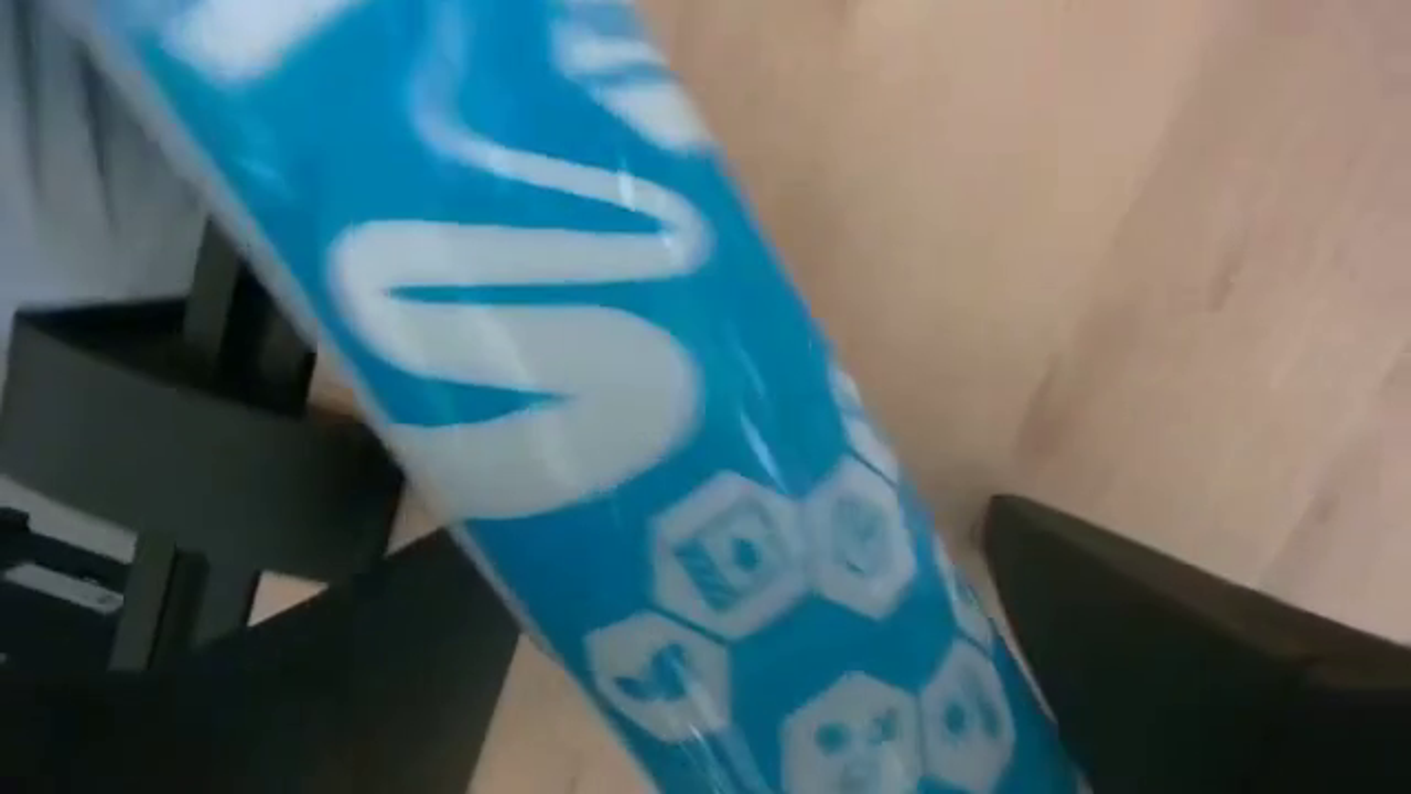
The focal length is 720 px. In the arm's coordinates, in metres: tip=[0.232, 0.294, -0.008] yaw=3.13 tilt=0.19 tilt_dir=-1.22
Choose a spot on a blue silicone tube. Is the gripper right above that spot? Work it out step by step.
Blue silicone tube: at (448, 151)
Going straight down, the gripper lands at: (769, 522)
Gap right in the image ≈ -0.031 m
Gap up in the image ≈ 0.049 m
Image right, in the arm's axes = (cos(yaw), sin(yaw)) = (cos(3.13), sin(3.13)) = (-1.000, 0.012)
Image up, in the arm's axes = (-sin(yaw), cos(yaw)) = (-0.012, -1.000)
Move = gap right × image right + gap up × image up = -0.031 × (-1.000, 0.012) + 0.049 × (-0.012, -1.000) = (0.030, -0.049) m
Target = tip + move = (0.232, 0.294) + (0.030, -0.049) = (0.262, 0.245) m
Length of the move = √(0.030² + (-0.049)²) = 0.057 m
Lined up (within 0.02 m)? 0.057 ≥ 0.02, so no
